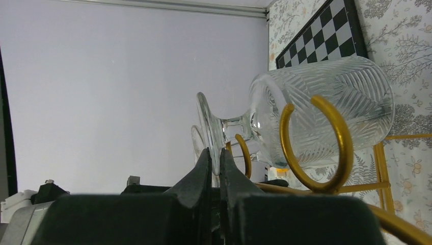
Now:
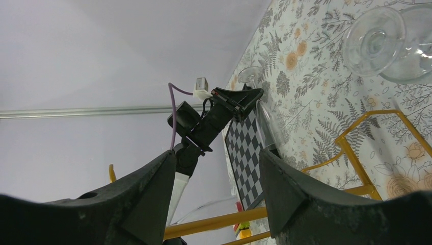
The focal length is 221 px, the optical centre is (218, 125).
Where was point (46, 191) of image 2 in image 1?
[66, 93]
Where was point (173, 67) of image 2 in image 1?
out of view
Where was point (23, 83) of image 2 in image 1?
out of view
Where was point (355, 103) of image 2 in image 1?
out of view
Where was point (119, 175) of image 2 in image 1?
[146, 85]
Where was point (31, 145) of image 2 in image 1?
[40, 36]
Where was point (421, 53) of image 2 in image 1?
out of view
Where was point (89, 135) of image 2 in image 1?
[108, 31]
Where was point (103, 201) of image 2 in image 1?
on the gripper
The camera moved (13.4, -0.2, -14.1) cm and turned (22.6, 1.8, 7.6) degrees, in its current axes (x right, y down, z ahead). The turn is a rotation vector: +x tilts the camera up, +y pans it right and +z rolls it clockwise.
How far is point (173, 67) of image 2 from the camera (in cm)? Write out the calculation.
Same point in image 1: out of view, so can't triangulate
Depth by eye ≈ 79.5 cm
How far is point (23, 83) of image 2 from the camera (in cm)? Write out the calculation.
Same point in image 1: out of view, so can't triangulate
Depth by eye ≈ 75.3 cm
